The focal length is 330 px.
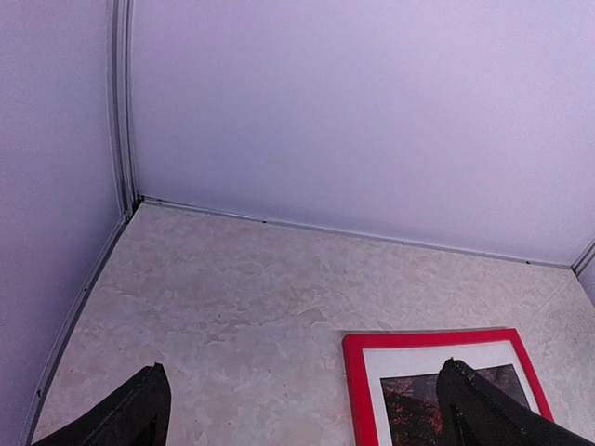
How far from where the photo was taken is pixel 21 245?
293mm

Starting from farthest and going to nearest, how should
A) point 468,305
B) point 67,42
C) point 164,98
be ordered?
point 468,305, point 164,98, point 67,42

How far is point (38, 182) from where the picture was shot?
1.040ft

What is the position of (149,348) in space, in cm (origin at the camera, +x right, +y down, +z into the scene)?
(-19.1, 16.1, 37.1)

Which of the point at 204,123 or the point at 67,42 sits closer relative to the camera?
the point at 67,42

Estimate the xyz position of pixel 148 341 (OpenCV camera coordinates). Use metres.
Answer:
(-0.195, 0.153, 0.378)

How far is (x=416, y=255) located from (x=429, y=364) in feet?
0.806

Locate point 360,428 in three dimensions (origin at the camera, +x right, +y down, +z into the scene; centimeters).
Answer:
(7.4, 24.5, 33.5)

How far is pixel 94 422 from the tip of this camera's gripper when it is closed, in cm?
6.2

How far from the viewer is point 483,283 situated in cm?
59.1

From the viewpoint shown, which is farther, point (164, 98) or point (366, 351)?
point (164, 98)

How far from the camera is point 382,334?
0.454 meters

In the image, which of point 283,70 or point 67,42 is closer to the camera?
point 67,42

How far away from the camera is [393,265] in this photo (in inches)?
23.04

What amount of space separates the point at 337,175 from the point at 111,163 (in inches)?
16.26

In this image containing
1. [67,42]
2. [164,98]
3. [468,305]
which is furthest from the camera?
[468,305]

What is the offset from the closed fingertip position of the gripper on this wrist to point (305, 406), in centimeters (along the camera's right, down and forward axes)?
(0.7, 17.1, 26.2)

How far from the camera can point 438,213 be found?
624 mm

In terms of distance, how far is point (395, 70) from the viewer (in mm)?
457

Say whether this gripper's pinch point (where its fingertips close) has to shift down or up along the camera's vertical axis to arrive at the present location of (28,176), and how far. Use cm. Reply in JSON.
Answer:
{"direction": "up", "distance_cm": 10.7}

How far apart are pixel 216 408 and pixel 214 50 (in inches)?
19.32

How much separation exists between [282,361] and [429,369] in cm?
21.7

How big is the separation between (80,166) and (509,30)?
71.4 centimetres

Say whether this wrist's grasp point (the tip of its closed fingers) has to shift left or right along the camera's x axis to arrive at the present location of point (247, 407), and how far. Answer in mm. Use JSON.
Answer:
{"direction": "left", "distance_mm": 61}

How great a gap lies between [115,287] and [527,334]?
72.4 centimetres

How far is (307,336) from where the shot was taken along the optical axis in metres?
0.437

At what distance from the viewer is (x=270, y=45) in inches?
17.28
